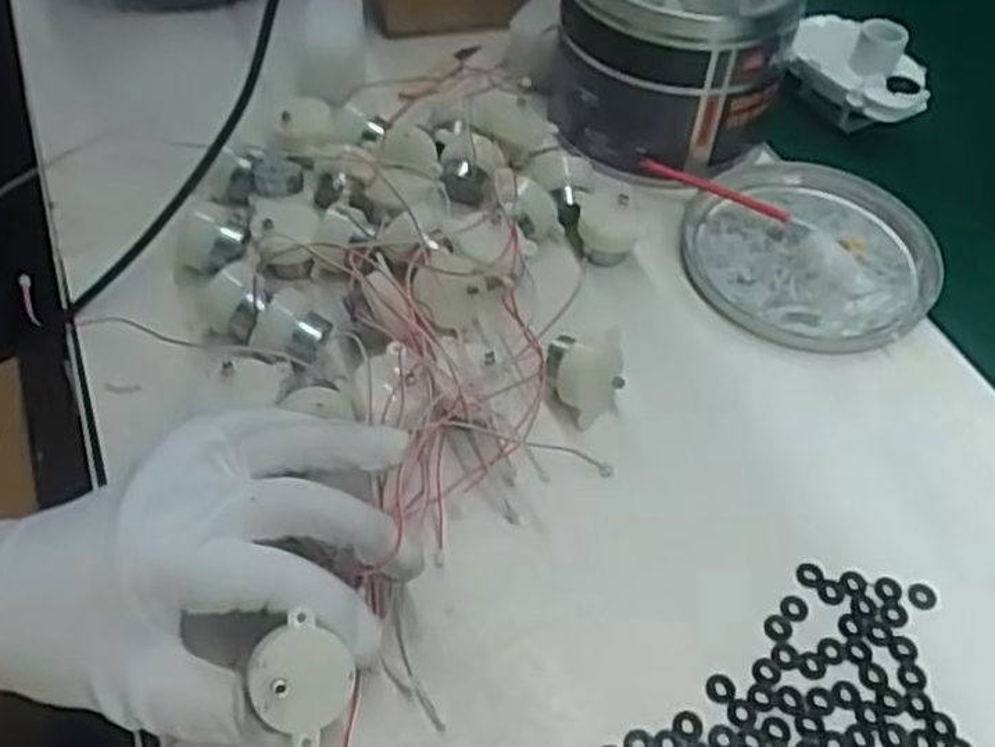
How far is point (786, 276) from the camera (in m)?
0.49
